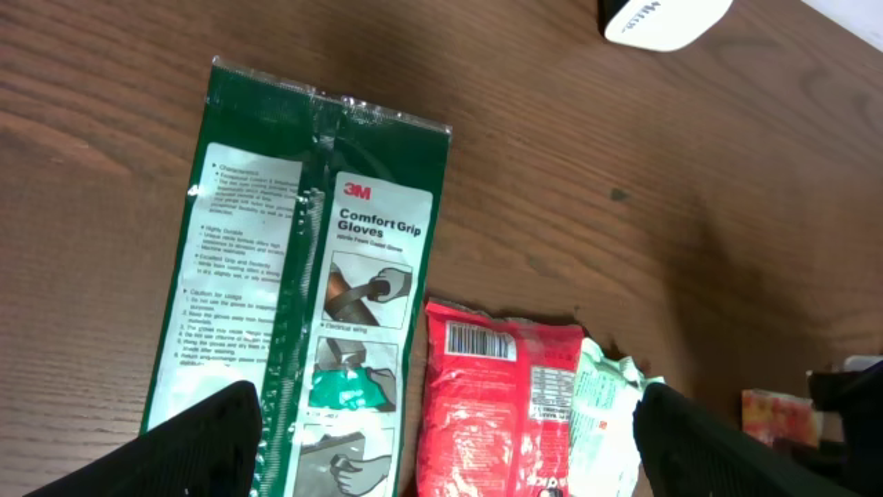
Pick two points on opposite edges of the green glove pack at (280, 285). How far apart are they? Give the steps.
Real span ≈ 13.4 cm
Edges: (175, 265), (419, 313)
Span in the image = √((419 - 175)² + (313 - 265)²) = 249 px
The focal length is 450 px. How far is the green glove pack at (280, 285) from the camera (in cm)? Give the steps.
Distance from the camera = focal length · real span / span in the image = 450 · 13.4 / 249 = 24.2 cm
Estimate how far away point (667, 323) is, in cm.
35.9
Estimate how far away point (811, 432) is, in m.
0.331
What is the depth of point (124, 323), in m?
0.225
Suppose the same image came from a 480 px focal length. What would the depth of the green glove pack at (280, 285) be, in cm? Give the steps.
Distance from the camera = focal length · real span / span in the image = 480 · 13.4 / 249 = 25.8 cm
